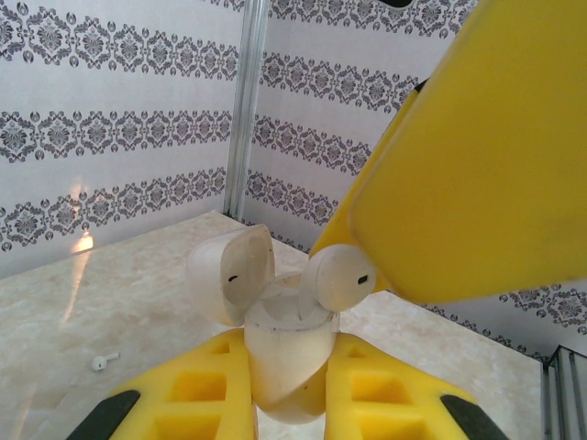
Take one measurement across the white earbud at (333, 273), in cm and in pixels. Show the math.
Physical span ≈ 1.5 cm
Endpoints: (329, 246), (340, 310)
Span in the image = √((340 - 329)² + (310 - 246)²) = 65 px
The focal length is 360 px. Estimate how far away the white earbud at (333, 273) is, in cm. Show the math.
Distance from the camera = focal length · physical span / span in the image = 360 · 1.5 / 65 = 8.3 cm
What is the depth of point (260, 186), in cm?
88.2
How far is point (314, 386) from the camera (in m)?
0.082
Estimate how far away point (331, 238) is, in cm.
9.2
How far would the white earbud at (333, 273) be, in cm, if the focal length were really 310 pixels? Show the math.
Distance from the camera = focal length · physical span / span in the image = 310 · 1.5 / 65 = 7.2 cm
